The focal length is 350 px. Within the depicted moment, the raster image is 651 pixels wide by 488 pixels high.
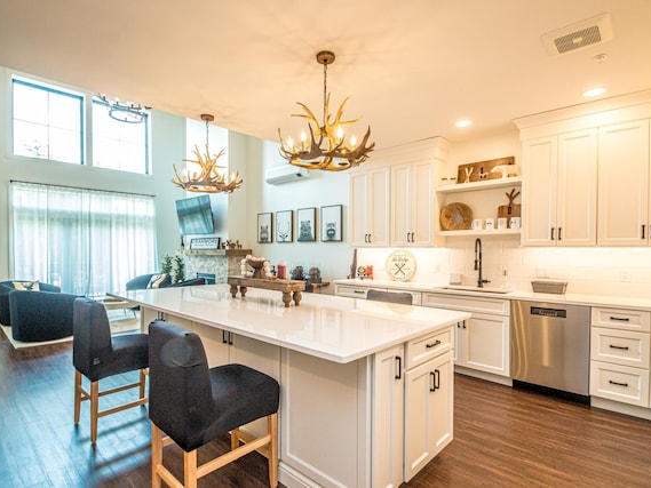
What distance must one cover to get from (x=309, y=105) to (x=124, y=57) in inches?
63.0

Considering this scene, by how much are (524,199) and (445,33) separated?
219 centimetres

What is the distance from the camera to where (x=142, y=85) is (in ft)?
9.69

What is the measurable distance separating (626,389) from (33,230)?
9.21 meters

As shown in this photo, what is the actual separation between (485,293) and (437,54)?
2.40m

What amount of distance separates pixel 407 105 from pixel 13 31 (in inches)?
120

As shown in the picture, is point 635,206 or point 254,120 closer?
point 635,206

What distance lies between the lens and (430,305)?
4.06 m

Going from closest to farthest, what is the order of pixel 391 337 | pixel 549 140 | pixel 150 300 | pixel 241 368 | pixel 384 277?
pixel 391 337 → pixel 241 368 → pixel 150 300 → pixel 549 140 → pixel 384 277

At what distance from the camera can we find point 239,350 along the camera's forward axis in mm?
2277

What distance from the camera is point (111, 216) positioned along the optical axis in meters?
7.70

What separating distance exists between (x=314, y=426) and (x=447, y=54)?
8.48 feet

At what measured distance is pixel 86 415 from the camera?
9.32 ft

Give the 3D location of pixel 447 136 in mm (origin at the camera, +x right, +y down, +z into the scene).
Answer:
(1519, -1340, 4358)

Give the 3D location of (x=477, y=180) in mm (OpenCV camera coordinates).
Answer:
(1870, -791, 4321)

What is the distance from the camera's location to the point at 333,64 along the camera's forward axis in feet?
8.61

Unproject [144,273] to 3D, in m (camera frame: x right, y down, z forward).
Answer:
(-4.30, 0.70, 8.18)

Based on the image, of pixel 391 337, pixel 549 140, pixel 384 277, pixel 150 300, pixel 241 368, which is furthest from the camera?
pixel 384 277

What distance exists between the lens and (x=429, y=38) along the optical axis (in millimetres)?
2290

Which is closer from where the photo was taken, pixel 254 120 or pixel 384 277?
pixel 254 120

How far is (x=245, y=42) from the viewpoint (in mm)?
2353

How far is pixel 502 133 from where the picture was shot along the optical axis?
13.7 ft
